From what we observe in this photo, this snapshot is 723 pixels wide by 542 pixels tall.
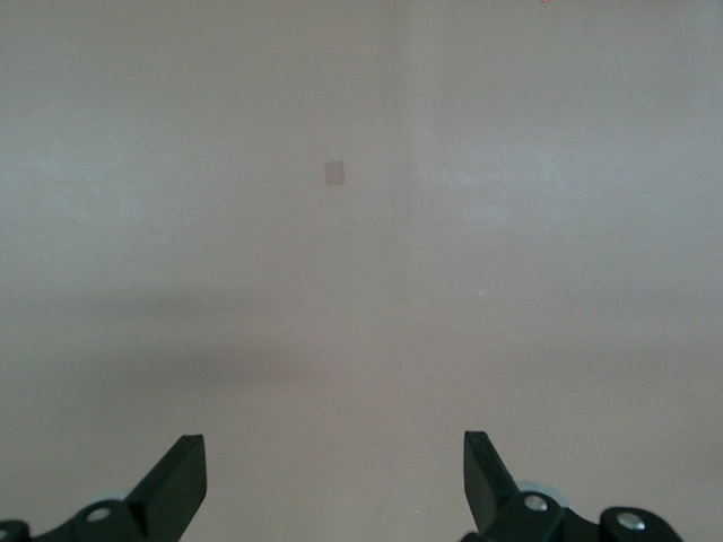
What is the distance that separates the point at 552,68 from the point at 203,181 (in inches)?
18.19

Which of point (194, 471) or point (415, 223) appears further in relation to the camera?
point (415, 223)

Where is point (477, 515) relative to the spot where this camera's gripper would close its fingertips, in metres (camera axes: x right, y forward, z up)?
(0.044, -0.033, -0.010)

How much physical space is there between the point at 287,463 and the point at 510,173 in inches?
19.14

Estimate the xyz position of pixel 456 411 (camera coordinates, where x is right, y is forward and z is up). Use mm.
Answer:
(125, 596, -185)

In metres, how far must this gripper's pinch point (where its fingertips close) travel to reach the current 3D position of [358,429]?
0.45

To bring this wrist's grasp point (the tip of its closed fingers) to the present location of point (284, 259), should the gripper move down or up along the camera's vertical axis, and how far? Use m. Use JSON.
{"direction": "up", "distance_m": 0.084}

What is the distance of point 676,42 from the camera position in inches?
21.80

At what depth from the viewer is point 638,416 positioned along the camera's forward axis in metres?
0.61

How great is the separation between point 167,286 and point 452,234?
37.2 cm

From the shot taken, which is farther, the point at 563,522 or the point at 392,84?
the point at 392,84

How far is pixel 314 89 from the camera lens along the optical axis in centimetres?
53.8

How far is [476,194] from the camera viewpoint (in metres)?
0.56

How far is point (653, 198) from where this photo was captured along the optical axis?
576 mm

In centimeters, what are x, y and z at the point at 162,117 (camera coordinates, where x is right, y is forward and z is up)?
(-24.9, 53.3, 19.4)

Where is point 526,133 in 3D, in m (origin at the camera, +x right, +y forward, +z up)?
(0.207, 0.558, 0.182)

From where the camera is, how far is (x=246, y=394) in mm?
579

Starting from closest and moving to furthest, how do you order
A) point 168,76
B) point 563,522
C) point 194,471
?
point 563,522
point 194,471
point 168,76

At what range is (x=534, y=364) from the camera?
594 mm

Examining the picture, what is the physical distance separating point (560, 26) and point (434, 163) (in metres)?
0.23

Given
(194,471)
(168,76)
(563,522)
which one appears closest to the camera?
(563,522)

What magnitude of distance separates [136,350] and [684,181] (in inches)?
29.69

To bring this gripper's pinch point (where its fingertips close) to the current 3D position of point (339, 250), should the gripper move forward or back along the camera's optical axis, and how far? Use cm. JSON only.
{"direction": "forward", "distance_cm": 39.9}

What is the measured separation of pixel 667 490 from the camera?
2.057ft

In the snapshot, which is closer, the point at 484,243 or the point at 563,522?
the point at 563,522

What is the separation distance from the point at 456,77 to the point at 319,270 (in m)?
0.30

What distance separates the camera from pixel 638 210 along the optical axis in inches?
22.71
